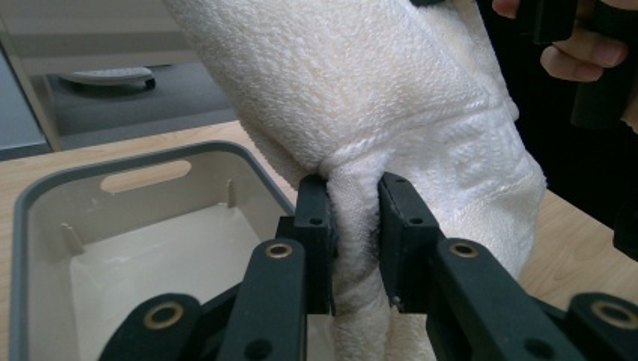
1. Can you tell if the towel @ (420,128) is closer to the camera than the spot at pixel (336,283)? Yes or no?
No.
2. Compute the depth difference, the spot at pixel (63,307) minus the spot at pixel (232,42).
16.9 centimetres.
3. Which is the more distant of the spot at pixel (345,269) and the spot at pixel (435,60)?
The spot at pixel (435,60).
